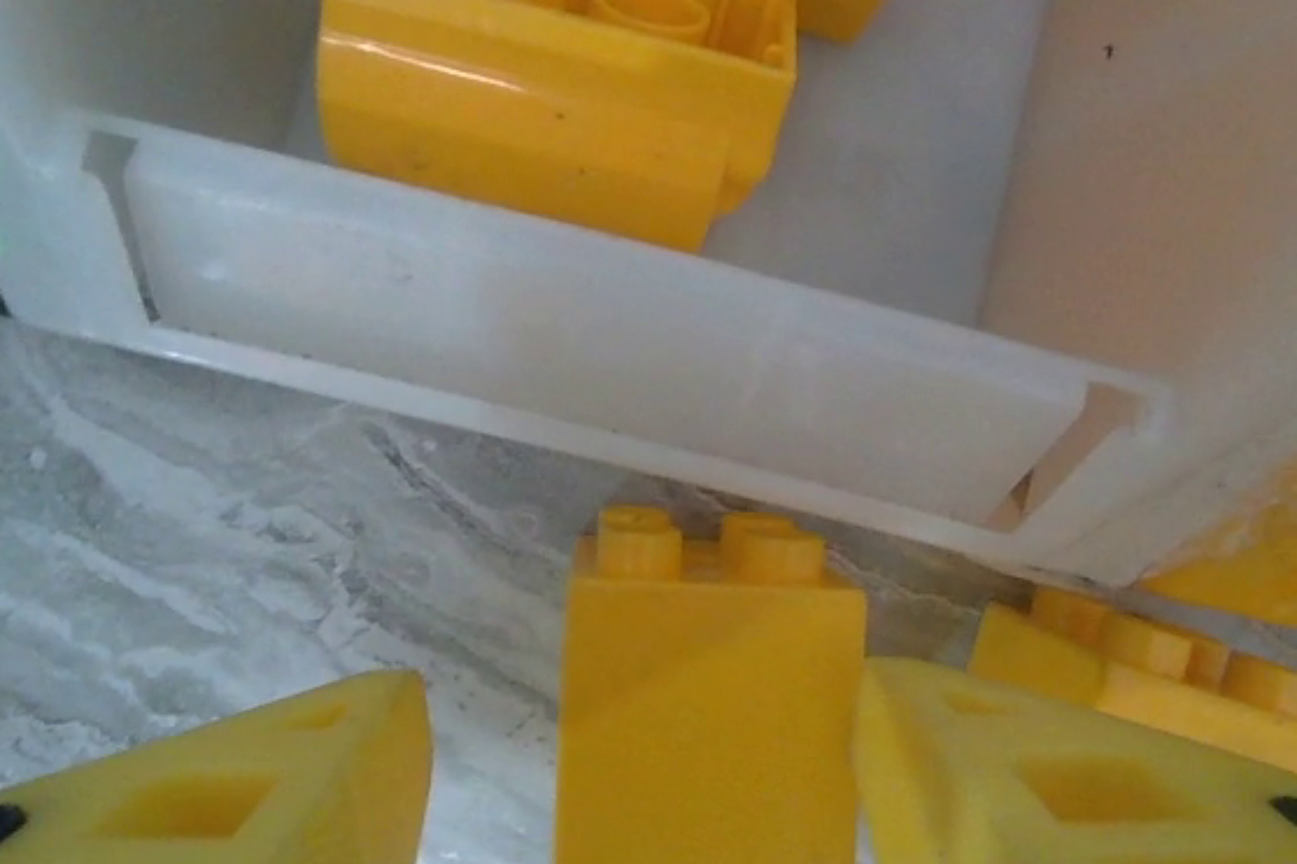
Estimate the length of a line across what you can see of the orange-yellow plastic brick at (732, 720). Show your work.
Physical span ≈ 3.0 cm
Opposite edges: (562, 713), (851, 725)
Span in pixels = √((851 - 562)² + (725 - 713)²) = 289 px
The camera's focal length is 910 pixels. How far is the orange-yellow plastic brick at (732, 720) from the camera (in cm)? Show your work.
Distance = focal length × physical span / span in pixels = 910 × 3.0 / 289 = 9.4 cm
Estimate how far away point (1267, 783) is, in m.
0.06
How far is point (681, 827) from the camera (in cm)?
9.4
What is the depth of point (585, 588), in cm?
9.6
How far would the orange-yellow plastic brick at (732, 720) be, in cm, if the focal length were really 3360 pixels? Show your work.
Distance = focal length × physical span / span in pixels = 3360 × 3.0 / 289 = 34.9 cm
